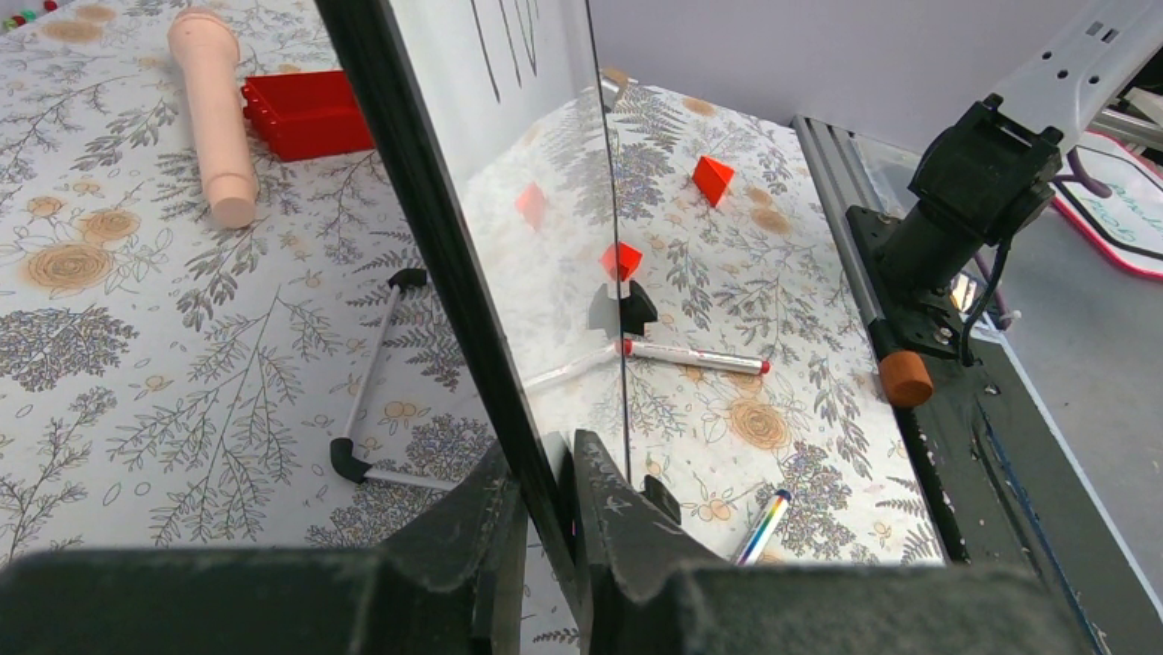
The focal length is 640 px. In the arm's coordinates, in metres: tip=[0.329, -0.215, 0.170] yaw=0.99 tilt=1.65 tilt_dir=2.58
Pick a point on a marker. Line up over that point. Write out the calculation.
Marker: pixel (776, 508)
Going straight down, the gripper lands at: (548, 445)
Error right in the picture ≈ 0.161 m
Error up in the picture ≈ 0.101 m (measured parallel to the ground, though from here the point appears below the landing spot)
Picture right, in the arm's axes = (cos(yaw), sin(yaw)) = (cos(0.99), sin(0.99)) = (0.549, 0.836)
Picture up, in the arm's axes = (-sin(yaw), cos(yaw)) = (-0.836, 0.549)
Move = error right × picture right + error up × picture up = 0.161 × (0.549, 0.836) + 0.101 × (-0.836, 0.549) = (0.004, 0.190) m
Target = tip + move = (0.329, -0.215) + (0.004, 0.190) = (0.333, -0.025) m
Distance to move = √(0.004² + 0.190²) = 0.190 m
Already lined up (within 0.02 m)? 0.190 ≥ 0.02, so no
